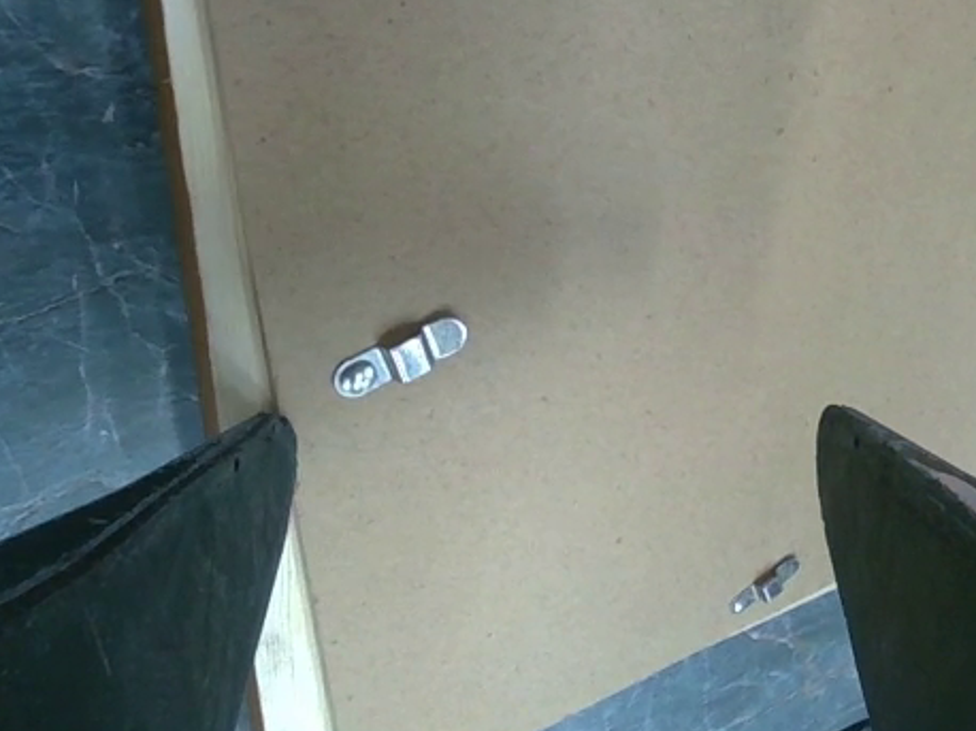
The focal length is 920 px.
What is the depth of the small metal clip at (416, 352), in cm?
16.7
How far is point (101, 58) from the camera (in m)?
0.132
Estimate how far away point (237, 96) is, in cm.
12.9
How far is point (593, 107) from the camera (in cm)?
16.1
